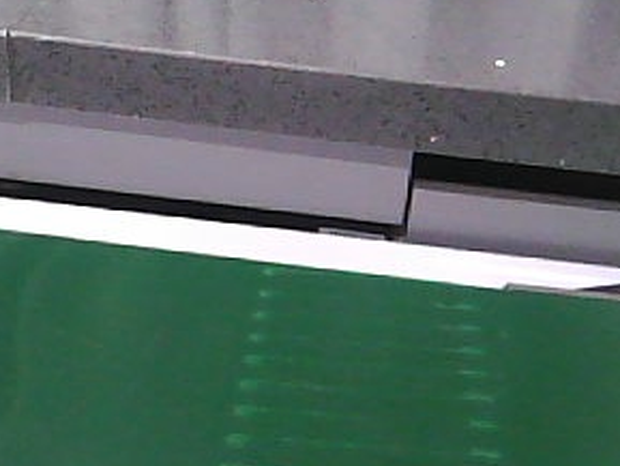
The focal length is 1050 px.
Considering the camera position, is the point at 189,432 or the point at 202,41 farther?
the point at 202,41

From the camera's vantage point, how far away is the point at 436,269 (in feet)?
1.85

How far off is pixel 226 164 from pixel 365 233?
8.9 centimetres

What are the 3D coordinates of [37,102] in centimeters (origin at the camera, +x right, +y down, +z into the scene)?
(-14.5, -6.9, 56.2)

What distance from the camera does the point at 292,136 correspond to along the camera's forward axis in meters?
0.56

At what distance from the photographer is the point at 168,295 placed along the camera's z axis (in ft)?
1.22

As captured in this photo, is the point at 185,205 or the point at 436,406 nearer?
the point at 436,406

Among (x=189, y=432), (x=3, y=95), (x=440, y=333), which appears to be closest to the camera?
(x=189, y=432)

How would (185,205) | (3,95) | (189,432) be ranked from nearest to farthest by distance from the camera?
(189,432) → (3,95) → (185,205)

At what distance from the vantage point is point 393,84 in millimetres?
546

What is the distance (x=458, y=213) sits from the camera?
1.946 feet

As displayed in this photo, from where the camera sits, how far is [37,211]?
57.5 cm

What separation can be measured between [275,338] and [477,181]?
0.879ft

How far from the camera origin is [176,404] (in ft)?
1.03

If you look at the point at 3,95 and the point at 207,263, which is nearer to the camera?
the point at 207,263

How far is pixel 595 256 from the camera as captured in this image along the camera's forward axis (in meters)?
0.60

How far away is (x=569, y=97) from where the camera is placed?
54.5cm

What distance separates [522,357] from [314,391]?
7.7 centimetres

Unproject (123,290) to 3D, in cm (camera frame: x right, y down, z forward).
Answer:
(-6.6, 2.1, 37.2)

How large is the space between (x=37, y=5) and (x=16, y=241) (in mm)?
249

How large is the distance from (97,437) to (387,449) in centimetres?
8.3

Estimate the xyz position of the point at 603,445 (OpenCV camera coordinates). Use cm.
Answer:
(8.8, 6.4, 31.6)

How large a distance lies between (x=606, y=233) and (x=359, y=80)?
16.5 cm
